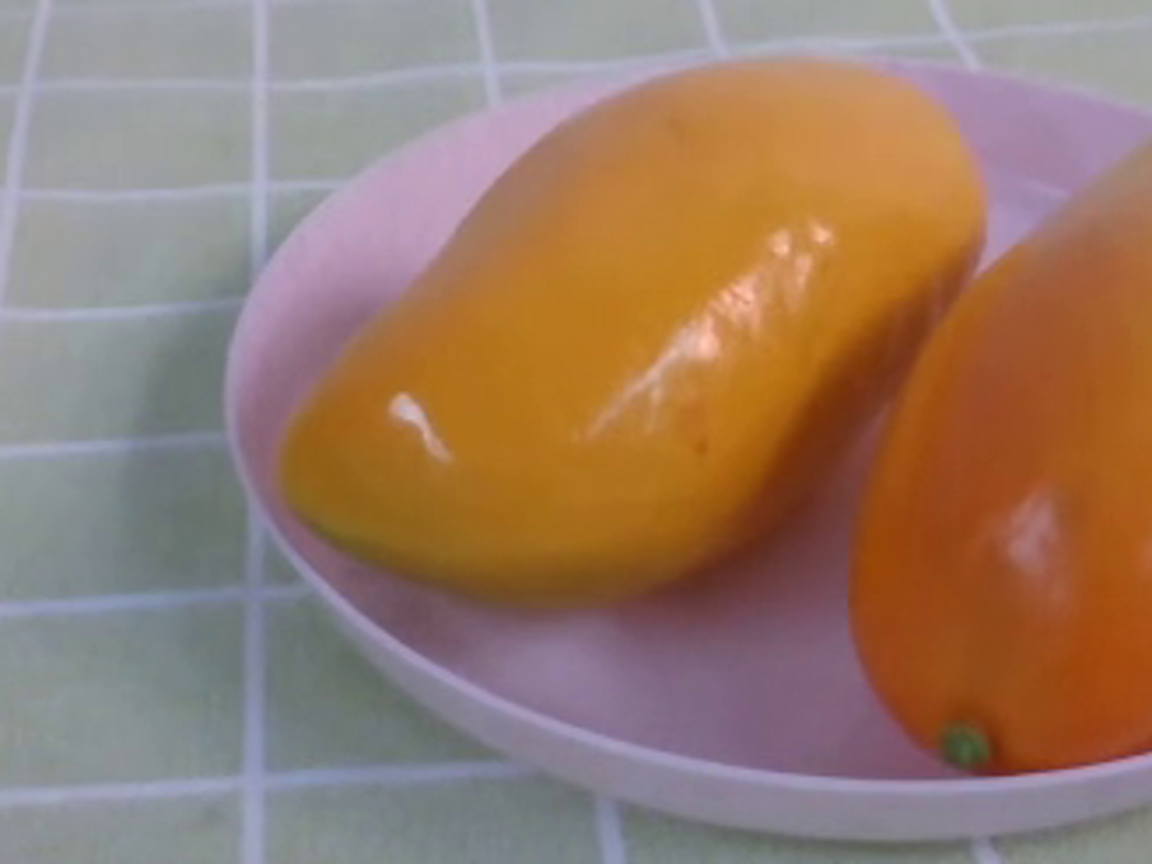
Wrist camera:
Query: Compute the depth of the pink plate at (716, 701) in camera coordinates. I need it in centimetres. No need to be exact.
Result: about 29 centimetres
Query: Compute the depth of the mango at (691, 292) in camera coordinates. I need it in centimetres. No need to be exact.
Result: about 28 centimetres
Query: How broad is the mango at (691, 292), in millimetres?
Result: about 62 millimetres
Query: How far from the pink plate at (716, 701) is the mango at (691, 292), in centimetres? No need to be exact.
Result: about 6 centimetres
